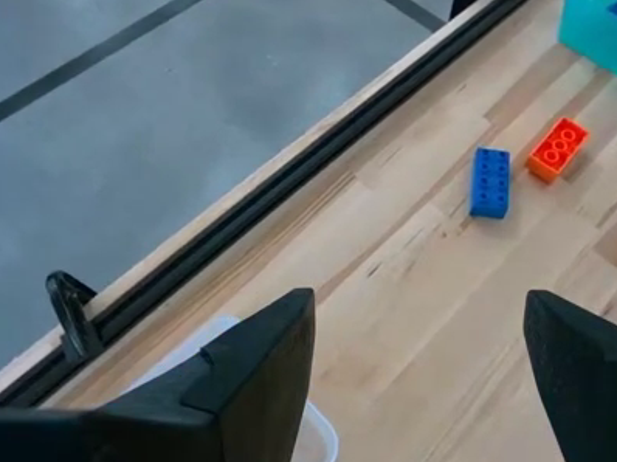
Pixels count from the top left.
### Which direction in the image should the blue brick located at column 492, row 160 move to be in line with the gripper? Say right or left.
Left

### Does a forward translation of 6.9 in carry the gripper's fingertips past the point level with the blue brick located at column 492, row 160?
No

